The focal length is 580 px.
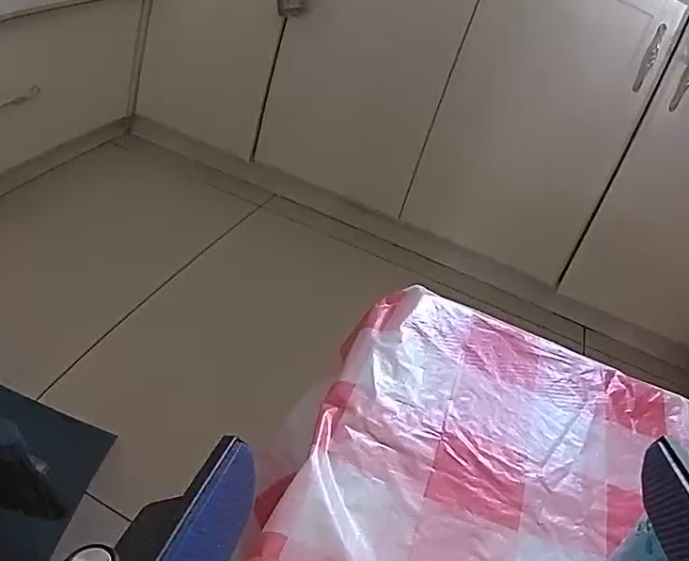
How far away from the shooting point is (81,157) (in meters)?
1.292

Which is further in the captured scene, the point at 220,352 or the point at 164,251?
the point at 164,251

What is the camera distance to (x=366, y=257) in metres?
1.254

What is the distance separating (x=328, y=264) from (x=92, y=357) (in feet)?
1.730

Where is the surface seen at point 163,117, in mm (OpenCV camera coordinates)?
(-464, -402, 1363)

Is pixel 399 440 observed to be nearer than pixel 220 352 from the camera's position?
Yes

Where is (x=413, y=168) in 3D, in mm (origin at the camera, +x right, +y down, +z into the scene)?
(140, -235, 1189)

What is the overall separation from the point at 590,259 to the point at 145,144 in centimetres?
111.4

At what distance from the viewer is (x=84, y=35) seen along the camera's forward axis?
42.31 inches

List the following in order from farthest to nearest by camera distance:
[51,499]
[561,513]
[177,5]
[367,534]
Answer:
[177,5] > [51,499] > [561,513] > [367,534]

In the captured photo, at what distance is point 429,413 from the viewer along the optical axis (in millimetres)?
331

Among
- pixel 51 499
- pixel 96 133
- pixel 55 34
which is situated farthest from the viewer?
pixel 96 133

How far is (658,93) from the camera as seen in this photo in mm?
912

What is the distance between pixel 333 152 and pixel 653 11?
720 mm

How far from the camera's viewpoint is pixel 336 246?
125.7cm

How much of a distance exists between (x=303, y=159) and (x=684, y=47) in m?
0.831

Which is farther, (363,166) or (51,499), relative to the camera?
(363,166)

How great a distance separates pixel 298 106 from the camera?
1218 mm

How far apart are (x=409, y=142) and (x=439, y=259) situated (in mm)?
274

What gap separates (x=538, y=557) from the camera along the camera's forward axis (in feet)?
0.866

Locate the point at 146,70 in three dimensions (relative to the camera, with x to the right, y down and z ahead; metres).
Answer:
(-0.506, -0.511, 1.312)

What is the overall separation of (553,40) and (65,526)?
1100 mm

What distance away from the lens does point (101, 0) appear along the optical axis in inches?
41.70
